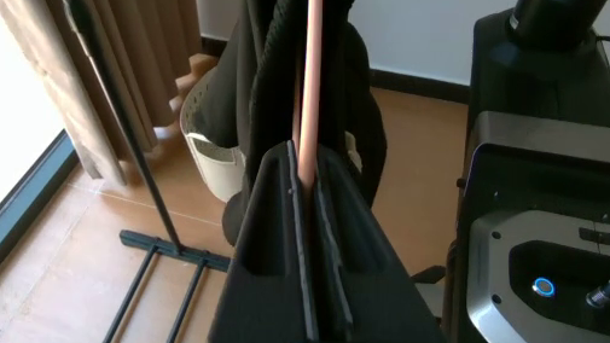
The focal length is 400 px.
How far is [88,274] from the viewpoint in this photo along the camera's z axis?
112.5 centimetres

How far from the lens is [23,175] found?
1317 mm

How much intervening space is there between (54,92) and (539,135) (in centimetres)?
111.5

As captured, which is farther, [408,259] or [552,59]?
[408,259]

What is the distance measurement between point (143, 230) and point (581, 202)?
1.148 meters

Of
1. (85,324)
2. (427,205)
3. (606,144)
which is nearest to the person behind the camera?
(606,144)

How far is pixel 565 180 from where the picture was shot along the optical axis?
41.7cm

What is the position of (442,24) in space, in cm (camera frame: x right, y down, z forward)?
(52.3, -56.5, 155.1)

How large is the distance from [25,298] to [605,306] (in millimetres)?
1316

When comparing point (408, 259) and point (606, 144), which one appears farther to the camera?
point (408, 259)

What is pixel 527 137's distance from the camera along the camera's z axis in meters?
0.431

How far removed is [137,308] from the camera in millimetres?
1066

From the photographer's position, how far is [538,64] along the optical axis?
1.625 feet

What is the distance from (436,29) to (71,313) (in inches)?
62.80

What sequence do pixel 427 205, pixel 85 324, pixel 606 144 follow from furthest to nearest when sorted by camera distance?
pixel 427 205
pixel 85 324
pixel 606 144

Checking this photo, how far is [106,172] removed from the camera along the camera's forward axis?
124.6cm

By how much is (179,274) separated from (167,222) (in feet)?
0.698

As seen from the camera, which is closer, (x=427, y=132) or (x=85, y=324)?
(x=85, y=324)

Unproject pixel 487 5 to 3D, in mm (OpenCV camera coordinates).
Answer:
(648, -596, 1457)

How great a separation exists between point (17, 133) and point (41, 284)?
54.5cm

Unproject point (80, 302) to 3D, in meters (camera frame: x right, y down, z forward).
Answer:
(-0.649, 0.379, 1.073)

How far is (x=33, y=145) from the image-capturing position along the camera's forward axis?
134.9cm

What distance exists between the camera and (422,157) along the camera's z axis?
1510 mm
